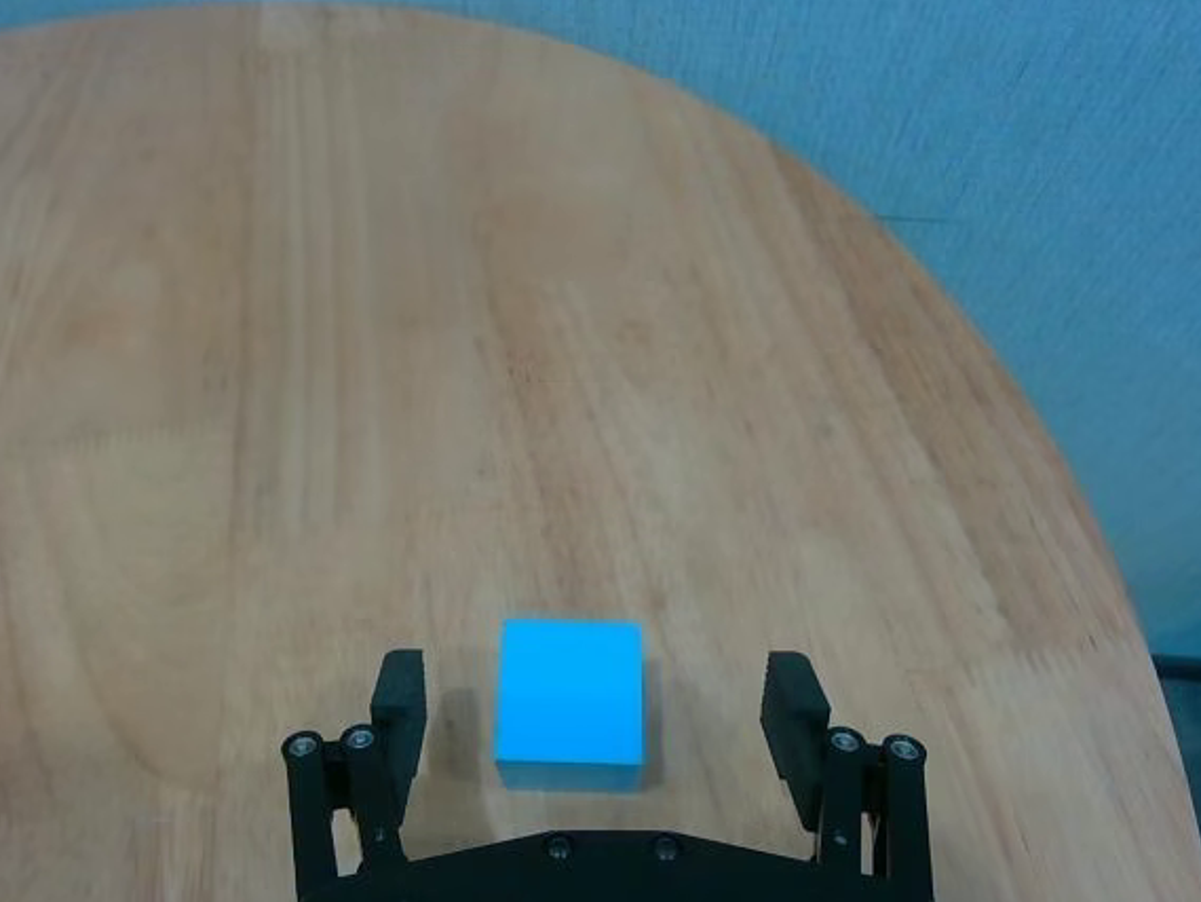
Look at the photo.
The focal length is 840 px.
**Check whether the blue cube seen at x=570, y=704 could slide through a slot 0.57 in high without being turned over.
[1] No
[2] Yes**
1

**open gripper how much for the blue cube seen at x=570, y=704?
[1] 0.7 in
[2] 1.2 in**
2

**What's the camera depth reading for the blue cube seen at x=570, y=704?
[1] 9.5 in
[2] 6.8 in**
2

